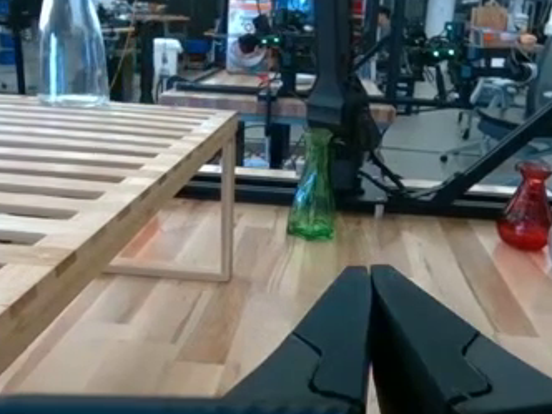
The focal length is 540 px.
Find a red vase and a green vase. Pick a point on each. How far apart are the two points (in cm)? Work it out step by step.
Red vase: at (526, 218), depth ~ 66.7 cm
Green vase: at (311, 220), depth ~ 66.5 cm
Difference across the image ~ 26.6 cm
Depth difference = 66.7 - 66.5 = 0.2 cm
Total distance = sqrt(difference across the image**2 + depth difference**2) = sqrt(26.6**2 + 0.2**2) = 26.6 cm
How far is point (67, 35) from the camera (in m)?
0.440
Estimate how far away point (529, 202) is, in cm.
66.6
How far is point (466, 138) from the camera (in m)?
4.547
